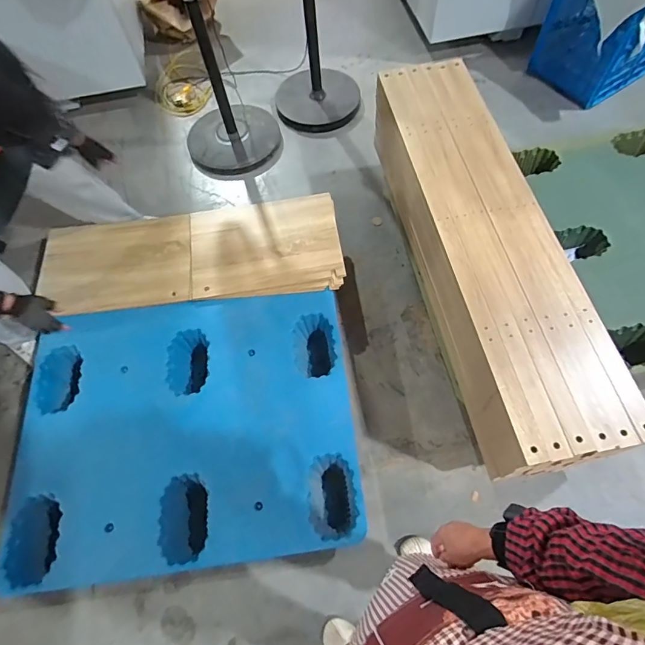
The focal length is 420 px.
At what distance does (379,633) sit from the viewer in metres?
0.495

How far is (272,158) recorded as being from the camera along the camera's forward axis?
182.8 cm

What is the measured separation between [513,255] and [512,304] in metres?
0.142

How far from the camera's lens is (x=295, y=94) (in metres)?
1.931

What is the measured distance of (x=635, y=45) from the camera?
155.3 centimetres

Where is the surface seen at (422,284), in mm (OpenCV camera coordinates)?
(340, -127, 1409)

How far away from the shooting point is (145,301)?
4.681 ft

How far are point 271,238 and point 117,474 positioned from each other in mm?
883

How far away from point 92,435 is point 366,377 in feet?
2.844

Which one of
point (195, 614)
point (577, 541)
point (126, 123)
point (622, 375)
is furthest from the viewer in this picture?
point (126, 123)

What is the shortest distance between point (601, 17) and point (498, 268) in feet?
4.044

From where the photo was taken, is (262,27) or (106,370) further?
(262,27)

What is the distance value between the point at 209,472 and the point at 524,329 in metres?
0.917

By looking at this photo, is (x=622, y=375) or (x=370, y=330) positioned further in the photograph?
(x=370, y=330)

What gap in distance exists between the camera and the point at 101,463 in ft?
4.027

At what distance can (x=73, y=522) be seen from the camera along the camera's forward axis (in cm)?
116.0

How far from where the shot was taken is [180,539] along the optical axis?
1174mm

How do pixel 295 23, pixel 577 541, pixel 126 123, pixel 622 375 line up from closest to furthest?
pixel 577 541
pixel 622 375
pixel 126 123
pixel 295 23

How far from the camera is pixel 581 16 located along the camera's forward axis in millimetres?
1583

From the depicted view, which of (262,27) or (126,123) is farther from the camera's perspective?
(262,27)

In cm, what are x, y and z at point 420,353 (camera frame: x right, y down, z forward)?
(33.9, 10.7, 142.7)

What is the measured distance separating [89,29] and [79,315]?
1143 mm

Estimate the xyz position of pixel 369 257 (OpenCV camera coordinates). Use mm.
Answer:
(181, -250, 1607)
